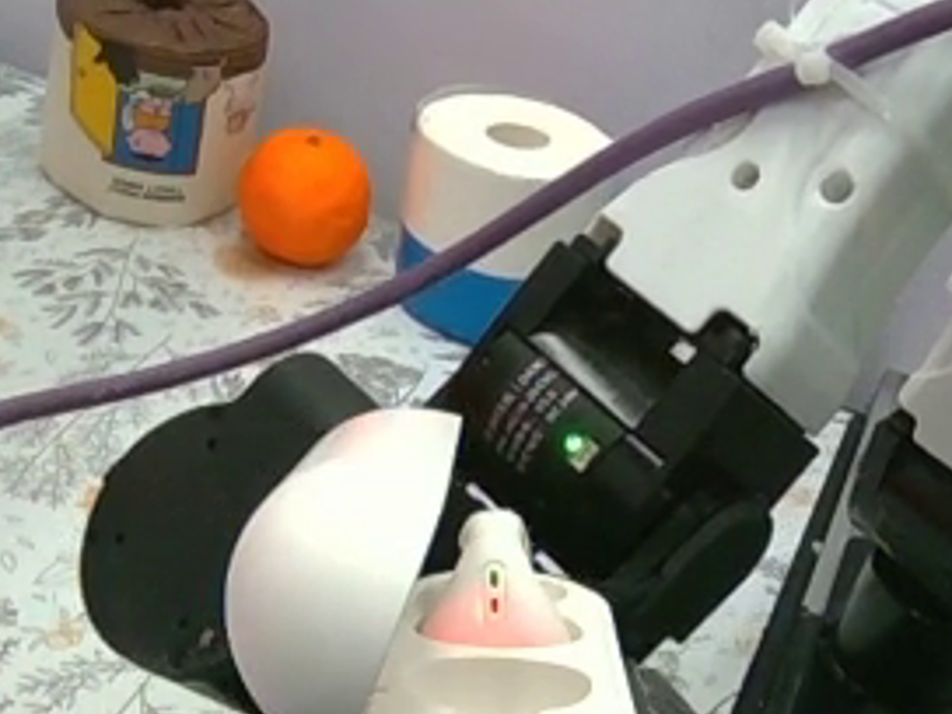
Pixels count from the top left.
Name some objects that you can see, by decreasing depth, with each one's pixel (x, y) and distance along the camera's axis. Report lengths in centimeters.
orange fruit: [302, 194], 75.4 cm
white tape roll: [477, 155], 71.5 cm

